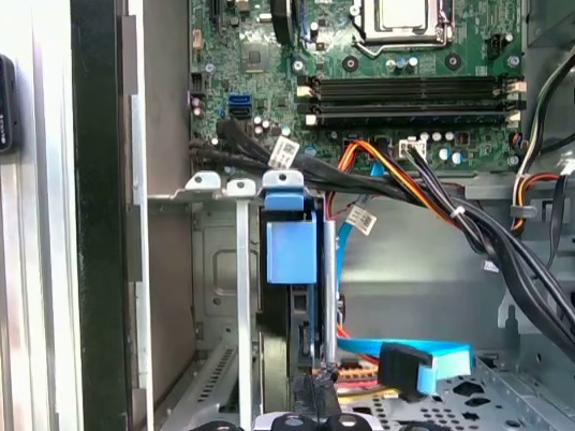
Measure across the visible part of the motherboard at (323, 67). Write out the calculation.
Physical span ≈ 24.4 cm
Opposite edges: (191, 67), (521, 67)
Span in the image = 521 - 191 = 330 px
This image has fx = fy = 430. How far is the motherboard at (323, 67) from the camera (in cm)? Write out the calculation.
Depth = focal length * physical span / span in the image = 430 * 24.4 / 330 = 31.8 cm
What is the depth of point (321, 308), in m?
0.192
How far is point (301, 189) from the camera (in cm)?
18.0
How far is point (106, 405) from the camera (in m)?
0.169
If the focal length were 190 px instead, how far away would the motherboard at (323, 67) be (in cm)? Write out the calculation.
Depth = focal length * physical span / span in the image = 190 * 24.4 / 330 = 14.0 cm
